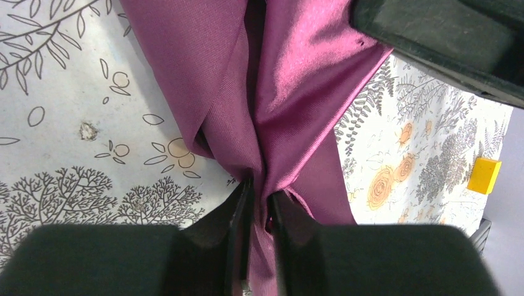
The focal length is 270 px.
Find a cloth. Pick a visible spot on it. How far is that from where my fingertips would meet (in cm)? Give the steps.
Where the fingertips would meet: pixel (259, 184), depth ≈ 14.9 cm
Cloth: pixel (251, 68), depth ≈ 12.7 cm
Forward = object depth − fingertip depth = 12.7 − 14.9 = -2.2 cm
Right of the fingertips ≈ -0.3 cm
Down from the fingertips ≈ -5.8 cm
Total distance = √(forward² + right² + down²) = √((-2.2)² + (-0.3)² + (-5.8)²) = 6.2 cm
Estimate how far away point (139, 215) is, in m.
0.121
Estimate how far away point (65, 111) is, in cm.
9.5
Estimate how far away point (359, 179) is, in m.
0.222
